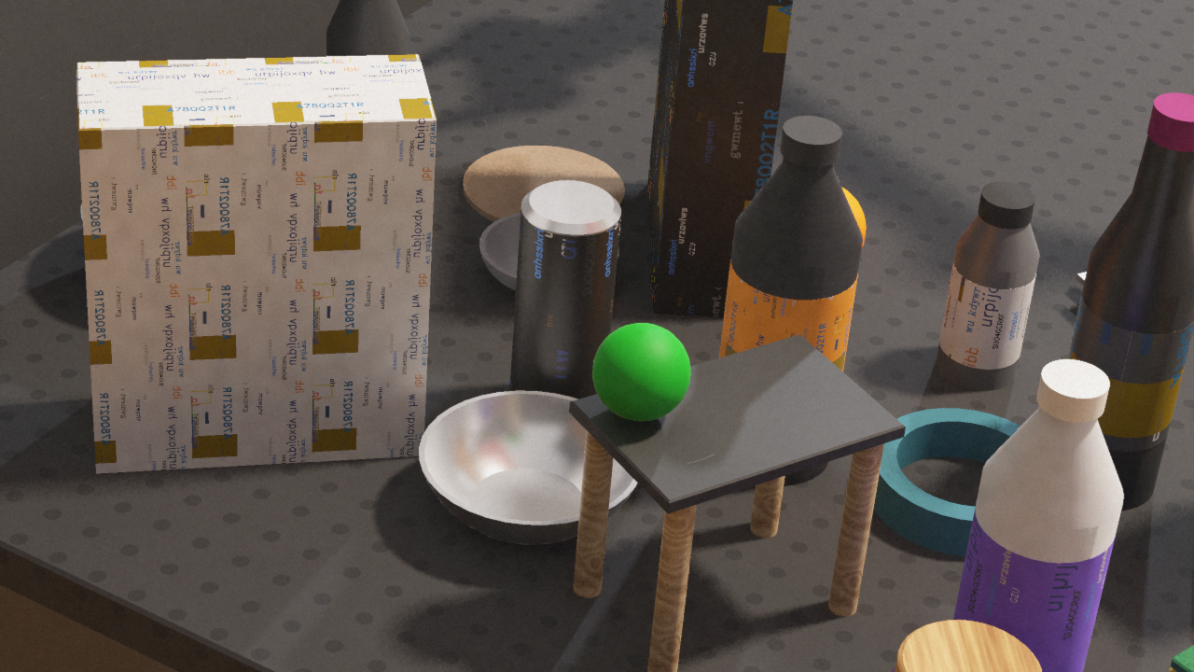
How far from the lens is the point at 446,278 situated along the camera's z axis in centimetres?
148.2

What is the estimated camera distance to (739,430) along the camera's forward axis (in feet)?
3.856

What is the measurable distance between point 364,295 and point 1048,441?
14.55 inches

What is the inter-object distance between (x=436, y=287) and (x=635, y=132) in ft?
0.785

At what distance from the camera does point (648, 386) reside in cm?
114.7

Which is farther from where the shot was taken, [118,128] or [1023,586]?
[118,128]

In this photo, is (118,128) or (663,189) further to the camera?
(663,189)

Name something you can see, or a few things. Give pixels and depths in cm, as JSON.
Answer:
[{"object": "box", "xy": [256, 259], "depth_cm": 124.4}, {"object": "bottle", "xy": [1047, 523], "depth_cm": 109.7}]

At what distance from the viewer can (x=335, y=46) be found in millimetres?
1494

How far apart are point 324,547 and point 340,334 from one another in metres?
0.110

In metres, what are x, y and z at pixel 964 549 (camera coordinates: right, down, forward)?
(0.191, 0.111, 1.291)

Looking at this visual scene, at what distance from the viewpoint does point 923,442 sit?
1.356m

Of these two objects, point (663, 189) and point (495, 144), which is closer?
point (663, 189)

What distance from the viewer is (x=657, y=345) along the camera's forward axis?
1151mm

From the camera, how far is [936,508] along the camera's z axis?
4.222ft

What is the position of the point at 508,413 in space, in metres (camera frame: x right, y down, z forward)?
(-0.047, 0.042, 1.327)

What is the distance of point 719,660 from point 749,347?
17.3cm

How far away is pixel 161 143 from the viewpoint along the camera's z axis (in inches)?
47.14
